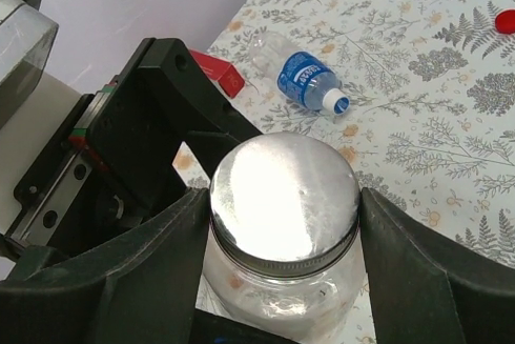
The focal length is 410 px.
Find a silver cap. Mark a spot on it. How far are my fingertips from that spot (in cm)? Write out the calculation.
Where the fingertips would meet: pixel (283, 198), depth ≈ 14.9 cm
Silver cap: pixel (283, 190), depth ≈ 14.0 cm
Forward = object depth - fingertip depth = 14.0 - 14.9 = -0.9 cm
Right of the fingertips ≈ 0.0 cm
Down from the fingertips ≈ -0.4 cm
Total distance = √(forward² + right² + down²) = √((-0.9)² + 0.0² + (-0.4)²) = 1.0 cm
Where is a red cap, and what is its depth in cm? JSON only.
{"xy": [510, 20], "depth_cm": 51.3}
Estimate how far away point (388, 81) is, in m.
0.57
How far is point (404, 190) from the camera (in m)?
0.47
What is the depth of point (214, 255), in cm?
14.7
